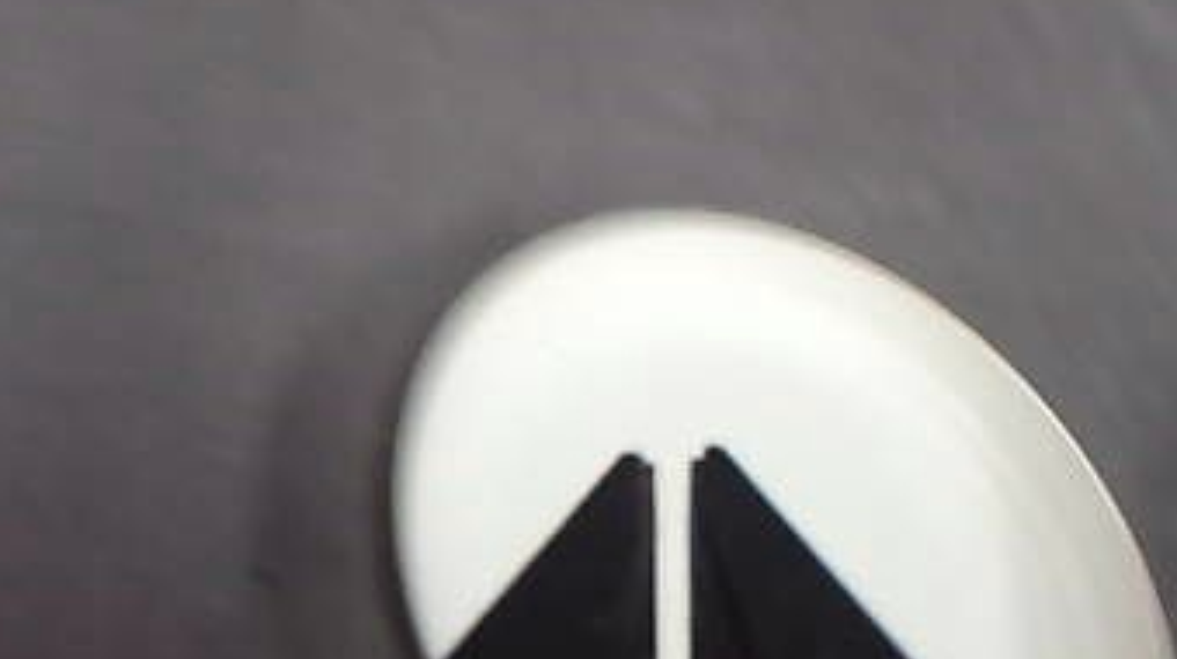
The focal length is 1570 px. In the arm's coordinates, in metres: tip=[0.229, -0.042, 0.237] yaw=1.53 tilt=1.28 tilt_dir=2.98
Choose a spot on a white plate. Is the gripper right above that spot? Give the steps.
White plate: at (661, 334)
Spot straight below the gripper: below the picture
Offset right in the picture ≈ 0.077 m
Offset up in the picture ≈ 0.225 m
Picture right, in the arm's axes = (cos(yaw), sin(yaw)) = (cos(1.53), sin(1.53)) = (0.041, 0.999)
Picture up, in the arm's axes = (-sin(yaw), cos(yaw)) = (-0.999, 0.041)
Move = offset right · picture right + offset up · picture up = 0.077 · (0.041, 0.999) + 0.225 · (-0.999, 0.041) = (-0.222, 0.086) m
New position = tip + move = (0.229, -0.042) + (-0.222, 0.086) = (0.007, 0.044) m
Distance to move = √((-0.222)² + 0.086²) = 0.238 m
Lined up (within 0.02 m)? 0.238 ≥ 0.02, so no
